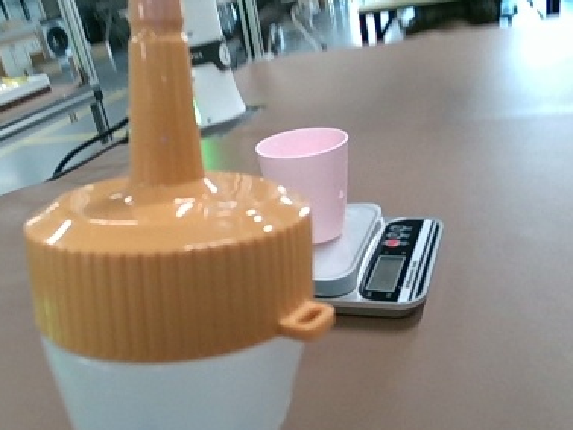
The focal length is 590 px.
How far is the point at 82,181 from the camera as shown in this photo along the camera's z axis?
90.3 centimetres

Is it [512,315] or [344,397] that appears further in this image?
[512,315]

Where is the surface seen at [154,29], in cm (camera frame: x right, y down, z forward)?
(-2.0, -2.8, 8.9)

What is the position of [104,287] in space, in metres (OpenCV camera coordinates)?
(-0.026, 0.010, 0.082)

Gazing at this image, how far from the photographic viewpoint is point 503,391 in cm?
36.5

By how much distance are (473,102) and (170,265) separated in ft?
3.10

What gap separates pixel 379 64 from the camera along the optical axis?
135.4 centimetres

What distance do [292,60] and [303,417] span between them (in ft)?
4.49

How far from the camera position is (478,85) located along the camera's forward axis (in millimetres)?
1040

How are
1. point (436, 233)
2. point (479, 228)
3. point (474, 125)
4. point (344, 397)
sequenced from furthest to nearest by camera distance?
point (474, 125), point (479, 228), point (436, 233), point (344, 397)

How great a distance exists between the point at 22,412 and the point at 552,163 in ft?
1.94

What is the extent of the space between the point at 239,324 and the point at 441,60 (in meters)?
1.30

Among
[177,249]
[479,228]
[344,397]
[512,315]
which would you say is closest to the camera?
[177,249]

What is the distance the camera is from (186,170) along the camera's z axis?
0.10m

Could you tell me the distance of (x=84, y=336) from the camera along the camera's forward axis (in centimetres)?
8.5

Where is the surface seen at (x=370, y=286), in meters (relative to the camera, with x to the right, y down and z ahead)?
(0.064, 0.055, 0.458)

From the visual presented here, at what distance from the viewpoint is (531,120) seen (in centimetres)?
82.2

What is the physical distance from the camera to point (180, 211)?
8.9 centimetres

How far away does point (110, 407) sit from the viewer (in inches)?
3.51

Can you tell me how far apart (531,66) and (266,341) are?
1150 mm

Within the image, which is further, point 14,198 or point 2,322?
point 14,198

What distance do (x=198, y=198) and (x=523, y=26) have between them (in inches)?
61.60
